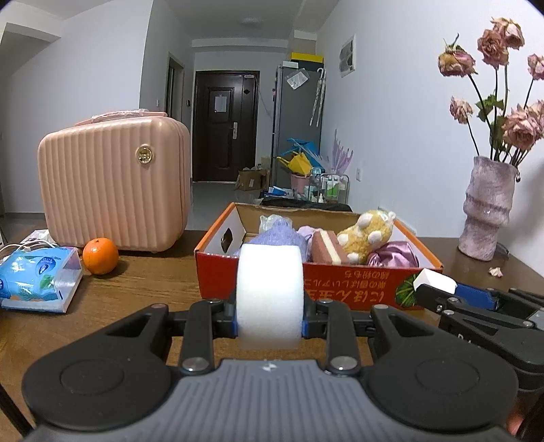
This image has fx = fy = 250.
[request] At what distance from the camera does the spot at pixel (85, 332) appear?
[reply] 22.4 cm.
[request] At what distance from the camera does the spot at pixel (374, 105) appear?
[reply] 145.9 cm.
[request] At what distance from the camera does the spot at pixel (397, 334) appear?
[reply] 7.2 cm.
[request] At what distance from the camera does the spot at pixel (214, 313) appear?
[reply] 10.7 cm.
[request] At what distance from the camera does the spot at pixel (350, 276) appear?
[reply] 28.9 cm.
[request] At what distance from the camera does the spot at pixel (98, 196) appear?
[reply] 35.8 cm.
